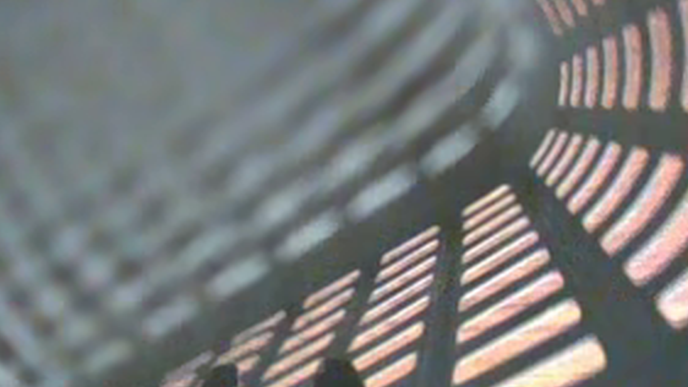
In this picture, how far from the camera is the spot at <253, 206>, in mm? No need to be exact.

384 mm.

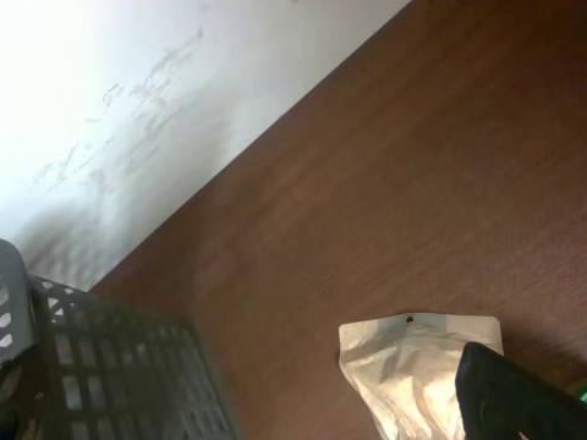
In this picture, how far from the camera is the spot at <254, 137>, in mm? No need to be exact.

573 mm.

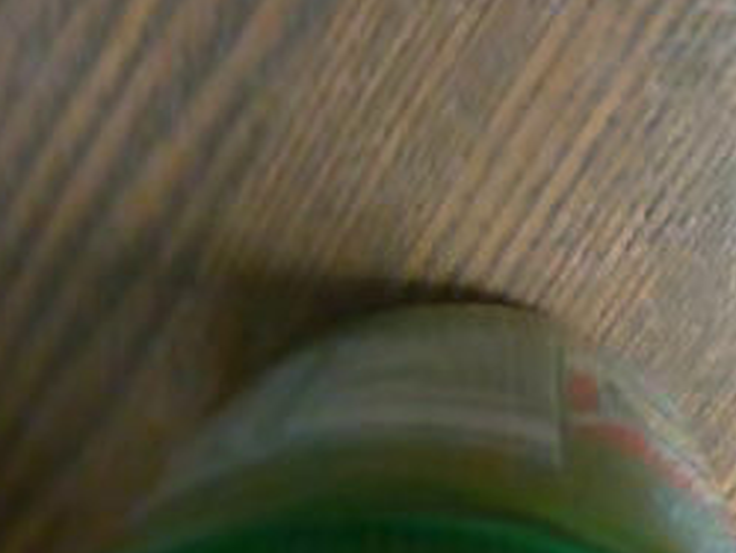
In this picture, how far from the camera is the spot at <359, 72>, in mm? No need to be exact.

114 mm.

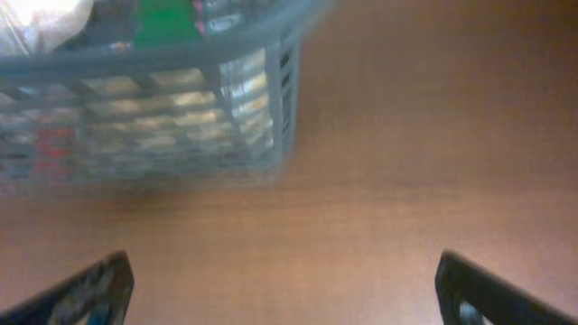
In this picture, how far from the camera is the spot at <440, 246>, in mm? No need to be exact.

334 mm.

